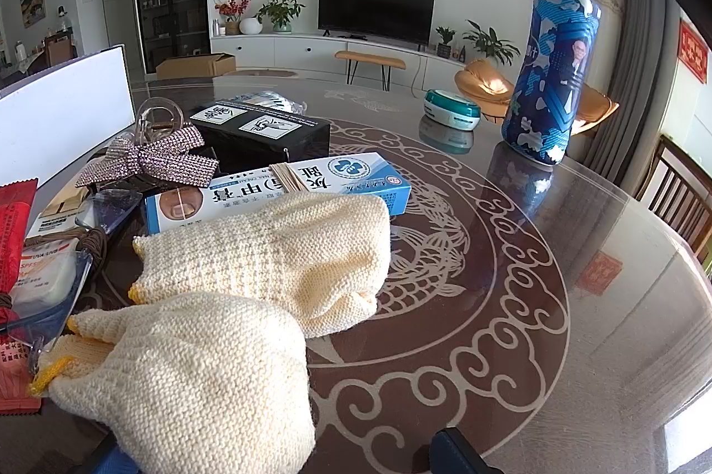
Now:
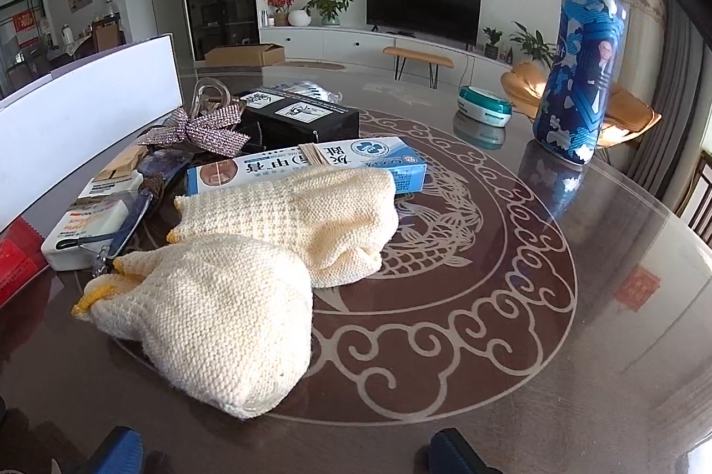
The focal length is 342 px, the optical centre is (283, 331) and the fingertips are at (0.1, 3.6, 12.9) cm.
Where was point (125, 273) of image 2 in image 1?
[82, 336]
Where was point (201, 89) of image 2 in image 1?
[148, 111]
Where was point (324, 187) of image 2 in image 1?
[310, 223]
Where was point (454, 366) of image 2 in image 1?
[461, 413]
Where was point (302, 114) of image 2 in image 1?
[268, 129]
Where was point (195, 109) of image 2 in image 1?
[141, 137]
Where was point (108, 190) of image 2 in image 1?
[59, 225]
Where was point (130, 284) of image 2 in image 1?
[90, 351]
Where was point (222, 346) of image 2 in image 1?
[217, 450]
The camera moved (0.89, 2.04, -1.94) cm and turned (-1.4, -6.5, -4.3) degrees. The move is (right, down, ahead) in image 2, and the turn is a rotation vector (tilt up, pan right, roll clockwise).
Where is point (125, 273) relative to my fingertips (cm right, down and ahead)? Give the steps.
Same point in image 1: (82, 336)
Lens distortion: too large to triangulate
Estimated depth ≈ 14.5 cm
Right of the camera ≈ -7.3 cm
Down from the camera ≈ -2.7 cm
Offset = (right, down, depth) - fingertips = (-7.3, -2.7, 14.5) - (0.1, 3.6, 12.9) = (-7.4, -6.3, 1.6) cm
Is that point where the fingertips would close? no
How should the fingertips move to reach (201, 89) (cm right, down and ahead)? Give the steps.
Same point in image 1: (148, 111)
Lens distortion: too large to triangulate
Estimated depth ≈ 19.6 cm
Right of the camera ≈ -6.0 cm
Down from the camera ≈ -17.5 cm
Offset = (right, down, depth) - fingertips = (-6.0, -17.5, 19.6) - (0.1, 3.6, 12.9) = (-6.1, -21.1, 6.7) cm
Is that point where the fingertips would close? no
